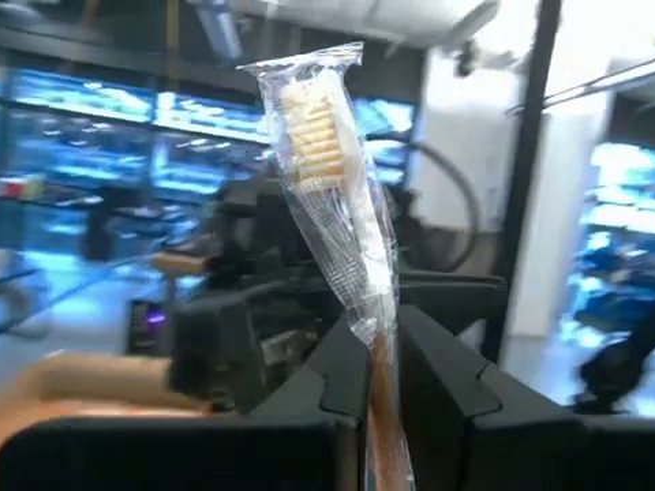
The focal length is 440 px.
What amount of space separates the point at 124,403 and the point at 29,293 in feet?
9.046

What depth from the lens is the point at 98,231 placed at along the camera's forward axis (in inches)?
160.54

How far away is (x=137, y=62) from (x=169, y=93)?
39.4cm

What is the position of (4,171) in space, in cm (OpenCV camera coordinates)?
(-285.0, -65.7, 400.5)

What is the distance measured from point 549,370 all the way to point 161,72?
13.991 ft

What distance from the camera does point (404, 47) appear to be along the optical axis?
4.478 m

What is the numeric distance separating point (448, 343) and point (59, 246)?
462.8 centimetres

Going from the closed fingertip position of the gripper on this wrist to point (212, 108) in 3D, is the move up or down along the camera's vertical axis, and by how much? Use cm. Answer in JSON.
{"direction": "up", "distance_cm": 128.9}

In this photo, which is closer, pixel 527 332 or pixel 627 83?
pixel 627 83

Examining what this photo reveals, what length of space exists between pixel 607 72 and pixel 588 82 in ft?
0.464

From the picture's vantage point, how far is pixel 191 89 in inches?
162.22

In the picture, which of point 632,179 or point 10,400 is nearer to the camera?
point 10,400

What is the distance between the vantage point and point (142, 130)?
4096 mm

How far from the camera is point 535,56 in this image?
0.689 m

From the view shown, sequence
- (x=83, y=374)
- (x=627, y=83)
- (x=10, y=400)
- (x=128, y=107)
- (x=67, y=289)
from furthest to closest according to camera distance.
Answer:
(x=128, y=107), (x=67, y=289), (x=627, y=83), (x=83, y=374), (x=10, y=400)

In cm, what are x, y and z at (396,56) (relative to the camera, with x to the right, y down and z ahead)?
(70.8, -193.3, 450.2)

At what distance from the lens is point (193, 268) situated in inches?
74.85

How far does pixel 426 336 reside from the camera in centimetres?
8.6

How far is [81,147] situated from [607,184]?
5155mm

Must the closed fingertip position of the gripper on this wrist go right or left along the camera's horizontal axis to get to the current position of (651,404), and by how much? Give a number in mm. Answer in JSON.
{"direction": "right", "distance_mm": 2325}

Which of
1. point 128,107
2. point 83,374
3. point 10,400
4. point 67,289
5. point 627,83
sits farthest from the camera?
point 128,107

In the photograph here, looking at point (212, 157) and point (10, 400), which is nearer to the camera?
point (10, 400)

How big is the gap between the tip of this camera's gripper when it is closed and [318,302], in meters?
0.104

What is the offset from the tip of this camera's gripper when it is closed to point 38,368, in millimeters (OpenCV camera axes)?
(-436, 161, 548)

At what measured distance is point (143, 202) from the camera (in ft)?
13.504

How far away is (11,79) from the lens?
3987mm

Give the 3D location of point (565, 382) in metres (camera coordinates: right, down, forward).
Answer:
(1.829, 1.053, 3.286)
